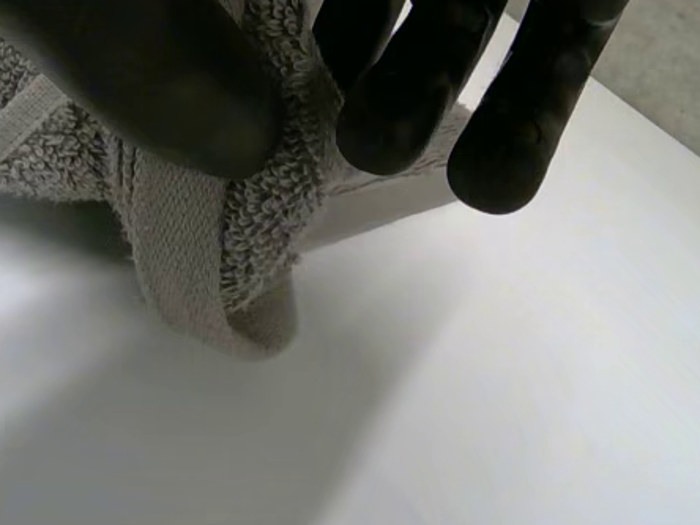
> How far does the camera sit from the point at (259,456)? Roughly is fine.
16 centimeters
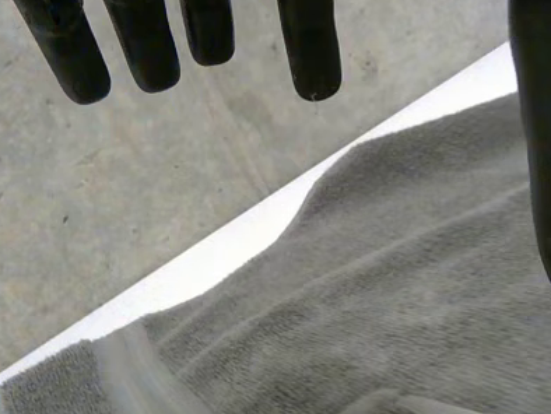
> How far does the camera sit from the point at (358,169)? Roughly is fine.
41 centimeters
